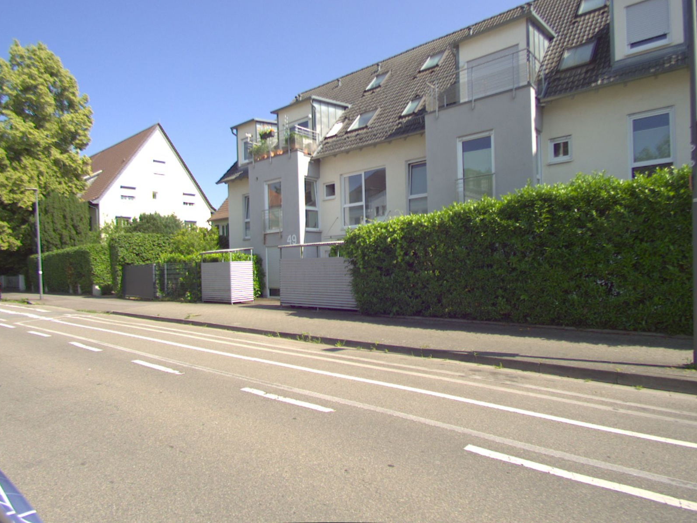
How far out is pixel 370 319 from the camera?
463 inches

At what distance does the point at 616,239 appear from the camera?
26.2 feet

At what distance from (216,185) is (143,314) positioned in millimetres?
9961

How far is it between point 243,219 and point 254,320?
38.9 ft

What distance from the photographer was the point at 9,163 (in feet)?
104

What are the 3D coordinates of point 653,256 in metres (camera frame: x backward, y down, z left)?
(-7.72, -0.09, -5.29)

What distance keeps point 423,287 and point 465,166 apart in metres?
5.18

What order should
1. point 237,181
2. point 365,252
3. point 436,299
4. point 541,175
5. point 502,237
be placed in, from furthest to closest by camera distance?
point 237,181
point 541,175
point 365,252
point 436,299
point 502,237

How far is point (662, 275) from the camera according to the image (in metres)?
7.68

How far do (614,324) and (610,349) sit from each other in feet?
4.03

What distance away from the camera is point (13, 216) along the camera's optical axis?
32.7 metres

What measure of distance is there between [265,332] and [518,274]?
601cm

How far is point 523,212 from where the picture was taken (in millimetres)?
8946

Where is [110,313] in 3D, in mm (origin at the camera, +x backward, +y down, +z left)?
(-17298, 2039, 9616)

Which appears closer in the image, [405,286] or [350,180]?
[405,286]

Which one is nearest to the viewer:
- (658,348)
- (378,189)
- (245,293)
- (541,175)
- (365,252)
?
(658,348)

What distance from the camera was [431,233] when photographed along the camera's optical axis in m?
10.2

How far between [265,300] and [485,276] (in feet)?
41.3

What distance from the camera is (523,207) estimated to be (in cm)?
894

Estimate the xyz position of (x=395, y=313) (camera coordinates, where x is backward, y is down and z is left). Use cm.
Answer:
(-1108, 128, -120)

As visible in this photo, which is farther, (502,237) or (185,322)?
(185,322)

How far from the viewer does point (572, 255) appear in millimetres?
8431

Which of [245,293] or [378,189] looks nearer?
[245,293]
